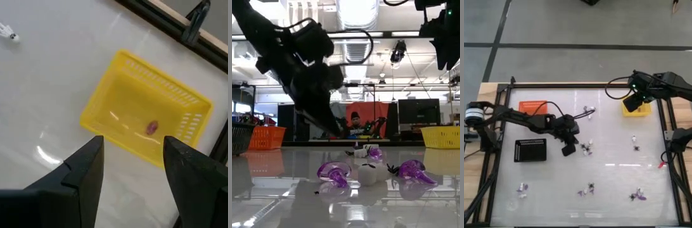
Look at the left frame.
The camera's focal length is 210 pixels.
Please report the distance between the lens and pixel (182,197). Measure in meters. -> 0.085
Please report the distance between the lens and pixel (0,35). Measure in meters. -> 0.296
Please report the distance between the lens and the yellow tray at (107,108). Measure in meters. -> 0.316
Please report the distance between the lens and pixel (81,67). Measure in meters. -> 0.318
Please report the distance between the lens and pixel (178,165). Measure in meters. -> 0.086
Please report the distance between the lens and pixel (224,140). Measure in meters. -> 0.329
